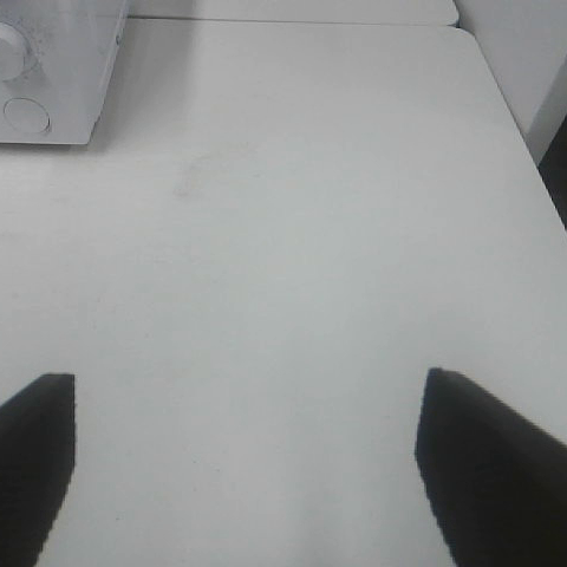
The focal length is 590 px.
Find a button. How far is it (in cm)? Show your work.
Location: (26, 115)
Edge pixels: (5, 115), (49, 115)
Apparent span = 49 − 5 = 44 px
True span ≈ 3.5 cm
Depth = focal length × true span / apparent span = 590 × 3.5 / 44 = 46.9 cm
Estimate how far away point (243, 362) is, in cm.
39.1
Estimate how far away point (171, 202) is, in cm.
48.8
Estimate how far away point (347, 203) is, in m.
0.493
